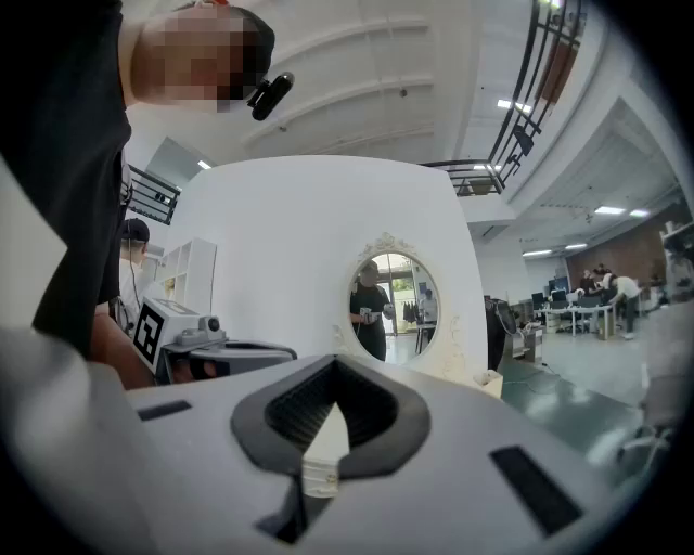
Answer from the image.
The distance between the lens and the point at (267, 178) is 128.8 centimetres.
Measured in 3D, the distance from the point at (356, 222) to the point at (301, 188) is 55.5 centimetres.
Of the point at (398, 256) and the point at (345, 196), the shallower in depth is the point at (398, 256).
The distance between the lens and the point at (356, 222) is 94.0 centimetres.
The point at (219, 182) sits 158.2 centimetres from the camera.
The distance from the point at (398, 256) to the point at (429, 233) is 21.7 centimetres.
